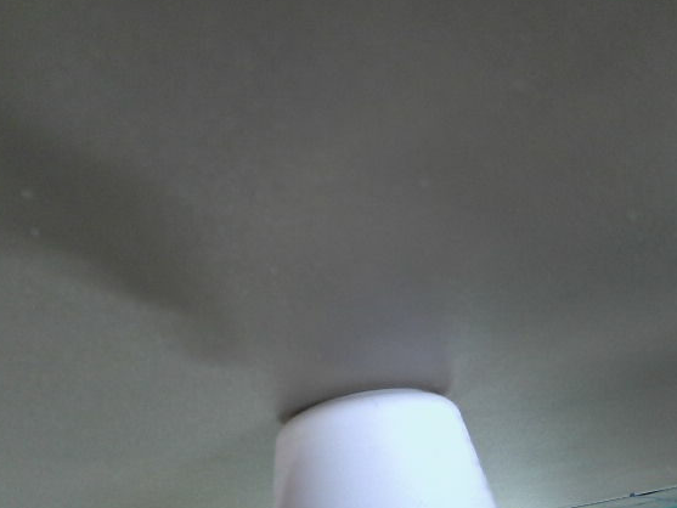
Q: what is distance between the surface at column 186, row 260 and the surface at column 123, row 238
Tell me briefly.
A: Approximately 10 mm.
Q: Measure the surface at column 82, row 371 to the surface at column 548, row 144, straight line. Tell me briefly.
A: approx 92 mm
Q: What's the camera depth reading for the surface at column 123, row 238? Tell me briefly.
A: Roughly 75 mm from the viewpoint.
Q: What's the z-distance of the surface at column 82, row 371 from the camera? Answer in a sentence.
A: Its depth is about 109 mm.
